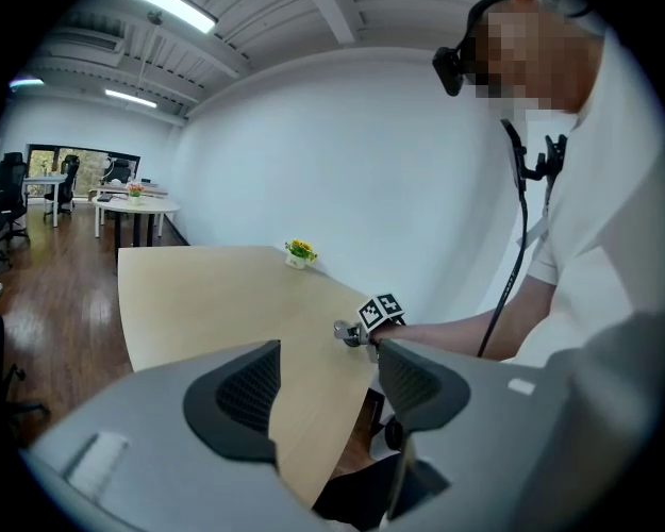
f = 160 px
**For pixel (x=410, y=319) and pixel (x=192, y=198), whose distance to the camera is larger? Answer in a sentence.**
The more distant is pixel (x=192, y=198).

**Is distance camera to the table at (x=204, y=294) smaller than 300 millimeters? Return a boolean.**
False

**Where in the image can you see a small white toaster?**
I can't find the small white toaster in this picture.

